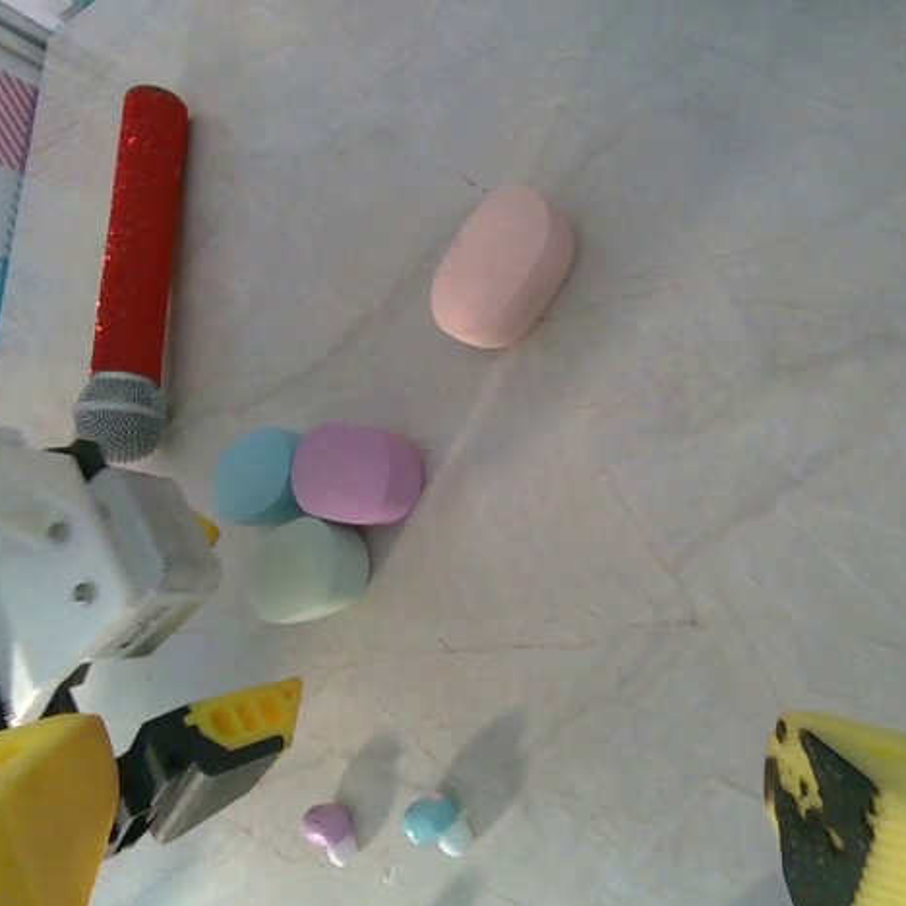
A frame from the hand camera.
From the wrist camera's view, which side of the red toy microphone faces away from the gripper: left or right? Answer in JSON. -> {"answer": "left"}
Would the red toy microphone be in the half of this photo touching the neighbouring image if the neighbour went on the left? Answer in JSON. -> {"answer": "yes"}
